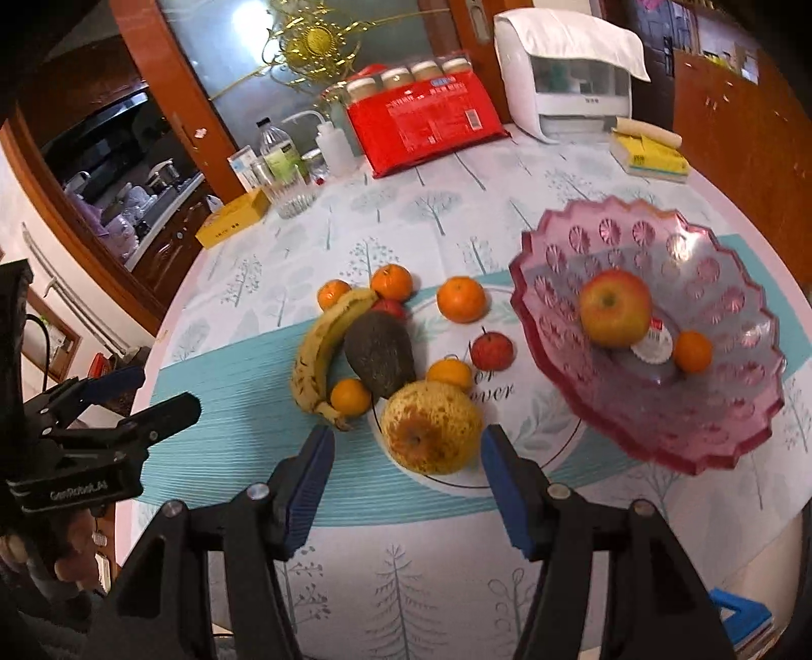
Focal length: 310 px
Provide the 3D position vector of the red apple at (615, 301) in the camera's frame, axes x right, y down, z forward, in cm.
(16.0, -3.7, 19.7)
